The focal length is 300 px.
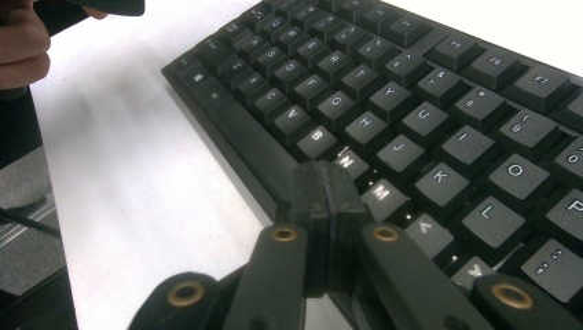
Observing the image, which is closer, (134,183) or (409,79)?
(409,79)

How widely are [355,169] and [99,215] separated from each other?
141 mm

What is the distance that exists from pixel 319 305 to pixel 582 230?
0.085 meters

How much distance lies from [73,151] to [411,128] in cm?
20.9

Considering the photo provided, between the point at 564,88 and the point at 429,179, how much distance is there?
64mm

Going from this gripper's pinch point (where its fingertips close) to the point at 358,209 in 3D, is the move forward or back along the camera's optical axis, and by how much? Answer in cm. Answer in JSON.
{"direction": "back", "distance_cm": 4.0}

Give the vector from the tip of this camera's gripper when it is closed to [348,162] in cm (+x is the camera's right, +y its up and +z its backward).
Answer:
(1.4, 0.7, -0.7)

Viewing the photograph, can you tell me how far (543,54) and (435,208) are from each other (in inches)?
4.57

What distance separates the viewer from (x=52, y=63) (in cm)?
27.4

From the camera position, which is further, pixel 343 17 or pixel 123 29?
pixel 123 29

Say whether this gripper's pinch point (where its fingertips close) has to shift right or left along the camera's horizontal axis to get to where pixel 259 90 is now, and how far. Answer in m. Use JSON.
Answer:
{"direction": "left", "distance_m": 0.026}

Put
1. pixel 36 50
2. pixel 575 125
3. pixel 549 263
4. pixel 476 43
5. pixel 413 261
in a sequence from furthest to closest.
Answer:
pixel 36 50 → pixel 476 43 → pixel 575 125 → pixel 549 263 → pixel 413 261

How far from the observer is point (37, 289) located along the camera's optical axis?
29.8cm

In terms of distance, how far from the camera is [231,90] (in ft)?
0.552

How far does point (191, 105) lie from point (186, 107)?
2.3 cm

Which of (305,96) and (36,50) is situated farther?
(36,50)

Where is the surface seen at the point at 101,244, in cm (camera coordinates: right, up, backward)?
(-9.7, -4.1, -15.2)

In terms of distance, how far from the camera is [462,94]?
0.125 m

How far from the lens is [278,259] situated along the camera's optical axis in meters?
0.058

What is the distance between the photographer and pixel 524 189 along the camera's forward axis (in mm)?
96

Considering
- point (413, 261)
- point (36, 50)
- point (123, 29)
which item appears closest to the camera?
point (413, 261)

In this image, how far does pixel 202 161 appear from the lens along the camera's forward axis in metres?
0.166

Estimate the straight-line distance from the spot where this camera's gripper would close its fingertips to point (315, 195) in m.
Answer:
0.034

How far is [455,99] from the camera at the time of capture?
0.124 metres

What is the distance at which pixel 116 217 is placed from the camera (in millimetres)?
159

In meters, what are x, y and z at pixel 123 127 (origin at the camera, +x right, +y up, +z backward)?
(-0.113, 0.025, -0.200)

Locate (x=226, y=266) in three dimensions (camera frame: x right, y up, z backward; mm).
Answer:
(-28, -44, -130)
